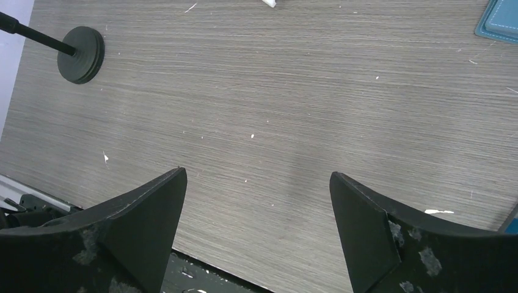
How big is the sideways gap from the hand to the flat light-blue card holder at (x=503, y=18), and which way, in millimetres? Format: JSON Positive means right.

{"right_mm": 246}

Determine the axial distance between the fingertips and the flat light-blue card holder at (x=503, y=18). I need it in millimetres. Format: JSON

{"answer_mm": 187}

